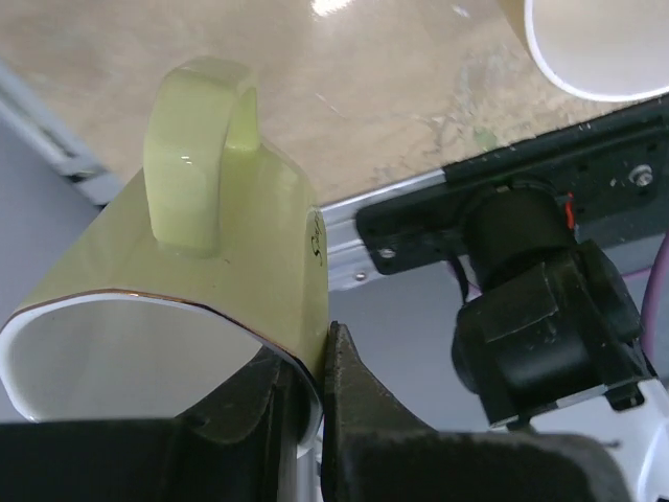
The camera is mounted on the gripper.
Q: How far is point 64,352 from where the picture was taken?
A: ~12.7cm
Q: how far away is point 150,177 from the camera in this shot
A: ~9.4cm
Q: Along the viewing direction, how far away is point 298,126?
A: ~26.4cm
Q: is point 599,66 nearer to camera compared to point 489,136
(Y/N)
A: Y
Q: How far from the camera would you say point 520,156 is?
A: ~28.2cm
Q: Work out how far point 283,478 is from the camera's viewpoint.
A: ~7.9cm
